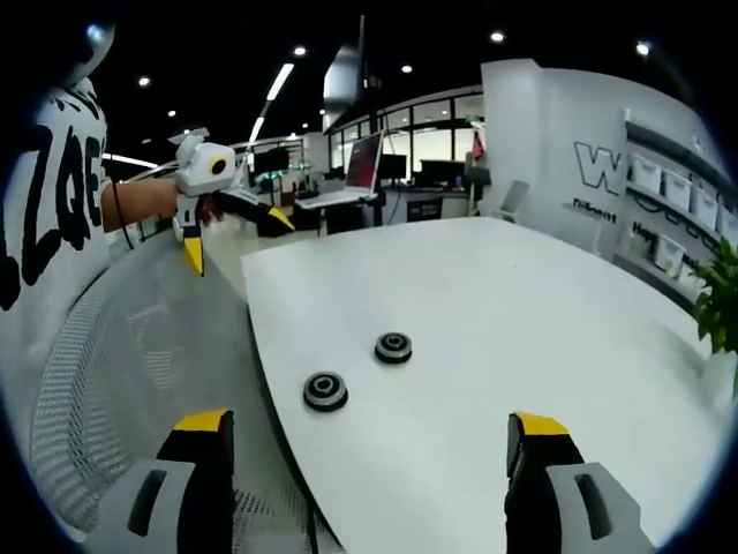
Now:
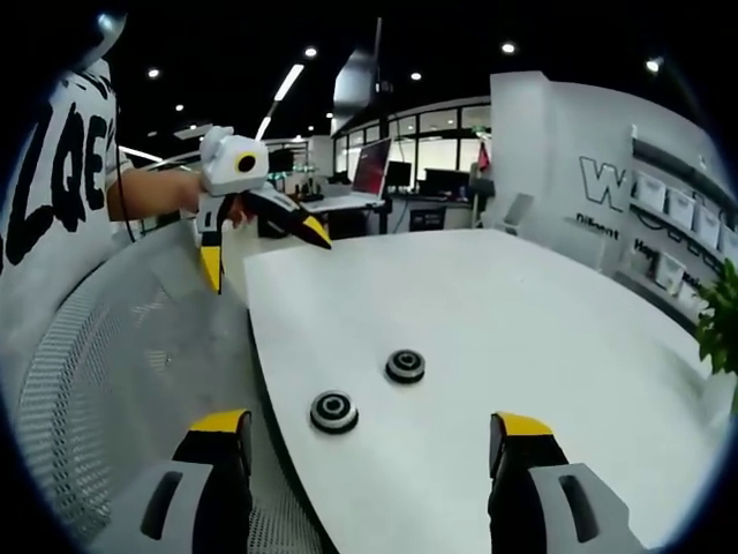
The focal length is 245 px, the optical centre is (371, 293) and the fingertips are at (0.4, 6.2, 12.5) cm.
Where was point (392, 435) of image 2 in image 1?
[380, 412]
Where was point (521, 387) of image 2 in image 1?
[513, 369]
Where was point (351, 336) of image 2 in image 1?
[342, 322]
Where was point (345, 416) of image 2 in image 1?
[334, 394]
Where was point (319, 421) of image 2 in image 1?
[311, 400]
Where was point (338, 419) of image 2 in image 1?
[328, 397]
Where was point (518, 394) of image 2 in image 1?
[511, 378]
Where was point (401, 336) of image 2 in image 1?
[391, 321]
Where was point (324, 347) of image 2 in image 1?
[317, 334]
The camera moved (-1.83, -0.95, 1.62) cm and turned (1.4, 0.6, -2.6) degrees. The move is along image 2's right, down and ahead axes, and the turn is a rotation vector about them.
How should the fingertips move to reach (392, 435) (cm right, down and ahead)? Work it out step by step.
Match in image 1: (380, 412)
Lens distortion: too large to triangulate
Depth by eye ≈ 19.8 cm
Right of the camera ≈ 1.9 cm
Down from the camera ≈ 13.1 cm
Offset = (right, down, depth) - fingertips = (1.9, 13.1, 19.8) - (0.4, 6.2, 12.5) = (1.5, 6.9, 7.3) cm
If I closed now, would that point be between the fingertips? no
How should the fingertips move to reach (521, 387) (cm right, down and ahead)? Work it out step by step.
Match in image 1: (513, 369)
Lens distortion: too large to triangulate
Depth by eye ≈ 24.3 cm
Right of the camera ≈ 18.3 cm
Down from the camera ≈ 11.5 cm
Offset = (right, down, depth) - fingertips = (18.3, 11.5, 24.3) - (0.4, 6.2, 12.5) = (17.9, 5.3, 11.8) cm
If I closed now, would that point be between the fingertips? no
